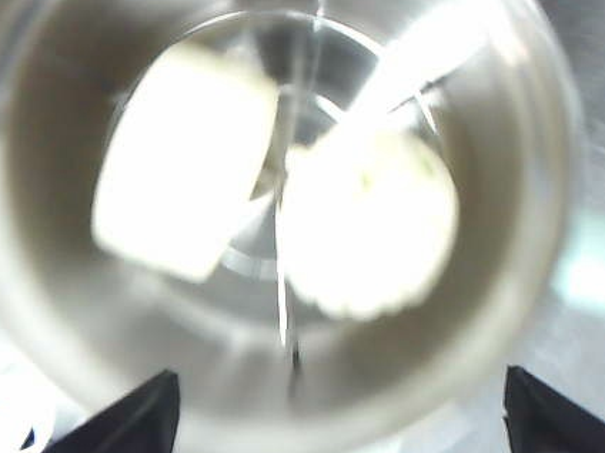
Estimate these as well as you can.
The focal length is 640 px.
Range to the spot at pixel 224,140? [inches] About 6.7 inches
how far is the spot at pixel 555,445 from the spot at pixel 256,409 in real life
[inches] About 4.0 inches
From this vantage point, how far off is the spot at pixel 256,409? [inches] About 7.0 inches
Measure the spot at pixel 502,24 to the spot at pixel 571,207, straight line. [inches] About 1.8 inches
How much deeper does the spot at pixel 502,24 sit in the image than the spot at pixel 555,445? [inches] About 2.1 inches
